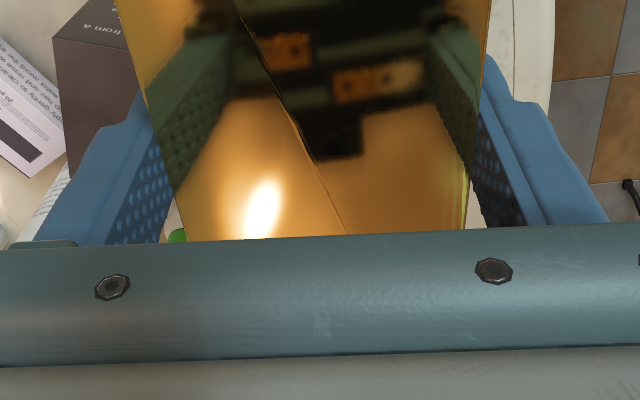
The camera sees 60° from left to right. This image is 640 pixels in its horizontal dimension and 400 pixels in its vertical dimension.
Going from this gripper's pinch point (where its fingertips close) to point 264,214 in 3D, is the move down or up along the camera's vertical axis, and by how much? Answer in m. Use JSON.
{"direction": "down", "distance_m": 0.035}

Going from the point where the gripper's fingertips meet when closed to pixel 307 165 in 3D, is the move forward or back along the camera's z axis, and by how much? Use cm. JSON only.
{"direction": "back", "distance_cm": 2.7}

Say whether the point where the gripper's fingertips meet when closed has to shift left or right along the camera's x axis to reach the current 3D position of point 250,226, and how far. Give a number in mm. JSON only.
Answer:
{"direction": "left", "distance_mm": 18}

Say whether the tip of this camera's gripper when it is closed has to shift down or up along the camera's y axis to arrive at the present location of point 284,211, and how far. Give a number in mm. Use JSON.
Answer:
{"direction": "down", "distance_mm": 34}

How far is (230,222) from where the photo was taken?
0.478 feet

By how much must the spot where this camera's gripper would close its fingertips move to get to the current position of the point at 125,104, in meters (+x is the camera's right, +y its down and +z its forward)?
(-0.099, -0.018, 0.122)

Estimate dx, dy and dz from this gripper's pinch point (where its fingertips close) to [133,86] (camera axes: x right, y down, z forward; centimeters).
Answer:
(-9.3, -2.6, 11.6)

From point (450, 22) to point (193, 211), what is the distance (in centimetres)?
7.8

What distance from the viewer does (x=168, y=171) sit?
13.6cm

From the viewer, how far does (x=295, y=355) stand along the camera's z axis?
0.216ft

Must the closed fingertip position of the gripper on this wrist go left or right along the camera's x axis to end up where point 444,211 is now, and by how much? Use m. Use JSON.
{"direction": "right", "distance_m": 0.032}

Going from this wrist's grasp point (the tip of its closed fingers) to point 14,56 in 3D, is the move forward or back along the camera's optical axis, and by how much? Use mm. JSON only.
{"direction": "forward", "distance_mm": 222}

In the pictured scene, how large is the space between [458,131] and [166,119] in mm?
67

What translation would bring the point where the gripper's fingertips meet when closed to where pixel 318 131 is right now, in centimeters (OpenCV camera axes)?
(0.0, 1.5, -3.3)

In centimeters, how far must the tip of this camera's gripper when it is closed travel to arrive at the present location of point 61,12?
28.6

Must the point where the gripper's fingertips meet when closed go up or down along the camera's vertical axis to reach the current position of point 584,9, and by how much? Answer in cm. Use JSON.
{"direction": "up", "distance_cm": 39.5}

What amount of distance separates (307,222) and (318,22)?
5.4 centimetres

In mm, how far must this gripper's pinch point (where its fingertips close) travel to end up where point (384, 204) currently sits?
41

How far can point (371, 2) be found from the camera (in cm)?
10.9

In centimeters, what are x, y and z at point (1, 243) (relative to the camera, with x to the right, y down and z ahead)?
(-27.9, 3.8, 48.5)
